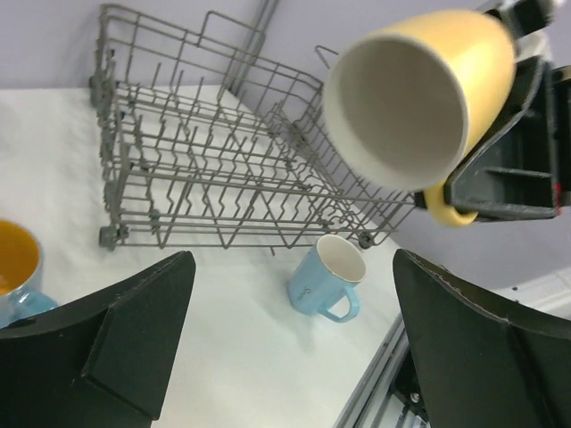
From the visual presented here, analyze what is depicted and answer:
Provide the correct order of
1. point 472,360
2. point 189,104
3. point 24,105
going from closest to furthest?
point 472,360, point 24,105, point 189,104

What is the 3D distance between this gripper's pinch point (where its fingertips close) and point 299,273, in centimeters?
36.6

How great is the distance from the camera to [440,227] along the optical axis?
2.635ft

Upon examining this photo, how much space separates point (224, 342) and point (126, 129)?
1.303 ft

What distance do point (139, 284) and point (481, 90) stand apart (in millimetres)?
158

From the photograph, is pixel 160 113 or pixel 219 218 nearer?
pixel 219 218

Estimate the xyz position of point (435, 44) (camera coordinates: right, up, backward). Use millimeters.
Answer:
(60, 70, -141)

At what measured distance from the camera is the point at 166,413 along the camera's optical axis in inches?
13.86

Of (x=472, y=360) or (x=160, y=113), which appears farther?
(x=160, y=113)

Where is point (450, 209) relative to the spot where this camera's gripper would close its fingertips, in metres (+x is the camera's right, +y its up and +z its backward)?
(0.084, 0.022, -0.036)

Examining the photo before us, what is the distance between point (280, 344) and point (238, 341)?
0.200ft

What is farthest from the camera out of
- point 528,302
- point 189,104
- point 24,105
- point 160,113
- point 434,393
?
point 189,104

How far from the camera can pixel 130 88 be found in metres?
0.680

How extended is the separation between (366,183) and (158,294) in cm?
80.1

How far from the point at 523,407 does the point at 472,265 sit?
81.8cm

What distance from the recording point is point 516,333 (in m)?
0.066

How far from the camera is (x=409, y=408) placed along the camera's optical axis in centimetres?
49.8

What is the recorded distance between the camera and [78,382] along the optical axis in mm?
71

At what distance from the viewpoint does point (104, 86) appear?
59.8 centimetres

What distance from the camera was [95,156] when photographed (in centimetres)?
54.4

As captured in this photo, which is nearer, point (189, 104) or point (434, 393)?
point (434, 393)

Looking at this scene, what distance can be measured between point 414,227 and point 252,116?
494mm

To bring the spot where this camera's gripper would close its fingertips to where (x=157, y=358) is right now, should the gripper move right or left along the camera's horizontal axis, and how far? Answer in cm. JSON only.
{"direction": "left", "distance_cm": 4.4}

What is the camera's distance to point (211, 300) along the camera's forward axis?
1.541ft

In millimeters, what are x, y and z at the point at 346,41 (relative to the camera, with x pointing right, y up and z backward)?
(128, 392, -785)

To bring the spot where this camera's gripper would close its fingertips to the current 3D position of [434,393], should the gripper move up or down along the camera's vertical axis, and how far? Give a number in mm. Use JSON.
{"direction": "down", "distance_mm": 36}

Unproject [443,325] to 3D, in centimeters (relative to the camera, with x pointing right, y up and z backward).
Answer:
(4.4, -3.2, -9.9)
